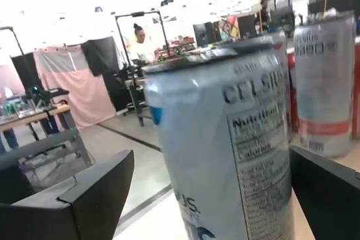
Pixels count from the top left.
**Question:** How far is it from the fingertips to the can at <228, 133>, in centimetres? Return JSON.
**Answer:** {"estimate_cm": 4.1}

